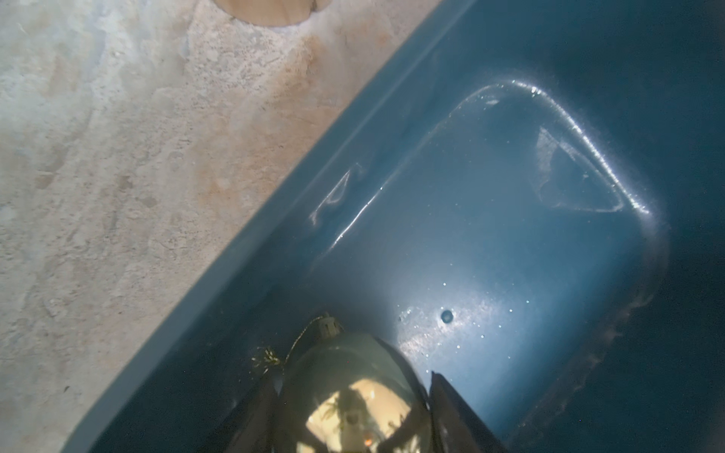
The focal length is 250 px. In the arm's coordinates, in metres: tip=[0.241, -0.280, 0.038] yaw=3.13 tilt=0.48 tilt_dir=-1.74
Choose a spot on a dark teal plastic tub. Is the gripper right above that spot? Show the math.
Dark teal plastic tub: pixel (509, 192)
Where the gripper would land: (352, 380)
Offset right in the picture ≈ 0.078 m
Offset up in the picture ≈ 0.071 m
Picture right, in the arm's axes = (cos(yaw), sin(yaw)) = (cos(3.13), sin(3.13)) = (-1.000, 0.012)
Picture up, in the arm's axes = (-sin(yaw), cos(yaw)) = (-0.012, -1.000)
Move = offset right × picture right + offset up × picture up = 0.078 × (-1.000, 0.012) + 0.071 × (-0.012, -1.000) = (-0.079, -0.070) m
New position = tip + move = (0.241, -0.280) + (-0.079, -0.070) = (0.162, -0.350) m
Length of the move = √((-0.079)² + (-0.070)²) = 0.106 m
Lined up (within 0.02 m)? 0.106 ≥ 0.02, so no
